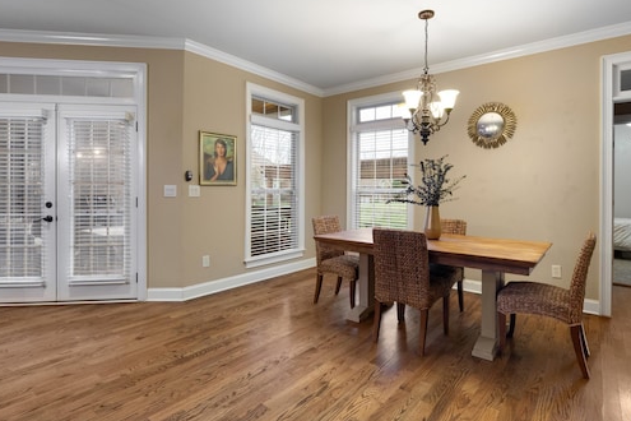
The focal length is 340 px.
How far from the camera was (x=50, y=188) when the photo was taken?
3.56m

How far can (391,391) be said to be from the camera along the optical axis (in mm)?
2091

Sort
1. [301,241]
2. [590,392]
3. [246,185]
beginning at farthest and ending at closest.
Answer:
[301,241]
[246,185]
[590,392]

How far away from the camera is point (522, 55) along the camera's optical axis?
138 inches

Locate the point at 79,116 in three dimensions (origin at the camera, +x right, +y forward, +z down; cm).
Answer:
(-240, 356, -97)

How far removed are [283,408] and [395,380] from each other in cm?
72

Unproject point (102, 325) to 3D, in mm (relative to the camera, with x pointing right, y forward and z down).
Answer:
(-1831, 3103, 987)

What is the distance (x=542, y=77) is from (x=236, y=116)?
11.2ft

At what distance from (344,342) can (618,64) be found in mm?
3578

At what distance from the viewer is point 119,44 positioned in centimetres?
355

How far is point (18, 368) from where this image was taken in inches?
95.1

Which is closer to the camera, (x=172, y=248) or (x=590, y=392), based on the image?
(x=590, y=392)

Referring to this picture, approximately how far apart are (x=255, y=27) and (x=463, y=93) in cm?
244

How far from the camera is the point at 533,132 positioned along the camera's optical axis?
349 centimetres

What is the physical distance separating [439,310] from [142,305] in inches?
118

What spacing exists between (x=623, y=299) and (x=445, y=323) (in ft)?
8.03

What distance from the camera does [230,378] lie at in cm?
226

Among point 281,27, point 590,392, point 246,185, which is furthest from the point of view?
point 246,185

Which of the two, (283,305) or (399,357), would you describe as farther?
(283,305)

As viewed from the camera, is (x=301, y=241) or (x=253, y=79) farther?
(x=301, y=241)

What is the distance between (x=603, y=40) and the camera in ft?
10.1

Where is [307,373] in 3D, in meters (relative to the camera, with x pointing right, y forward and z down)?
(-0.04, 2.30, 1.05)

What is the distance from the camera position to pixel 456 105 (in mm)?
3953
